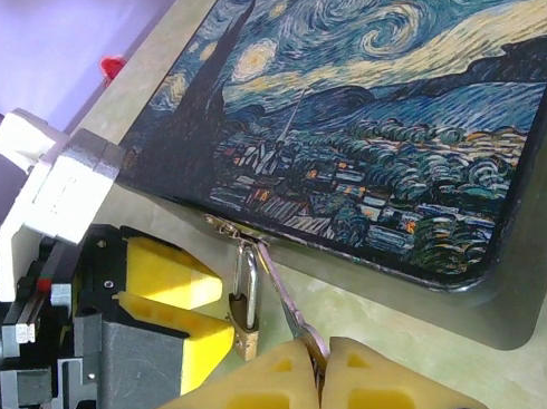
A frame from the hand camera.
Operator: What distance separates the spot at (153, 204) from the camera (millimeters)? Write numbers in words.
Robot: Three hundred ninety-three millimetres.
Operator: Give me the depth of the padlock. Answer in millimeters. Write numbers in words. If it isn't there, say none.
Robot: Two hundred forty-two millimetres.
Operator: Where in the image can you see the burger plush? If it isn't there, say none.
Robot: none
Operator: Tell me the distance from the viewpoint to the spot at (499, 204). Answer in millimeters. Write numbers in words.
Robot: One hundred twenty-one millimetres.
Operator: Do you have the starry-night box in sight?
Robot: Yes.
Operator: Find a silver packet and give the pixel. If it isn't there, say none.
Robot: none
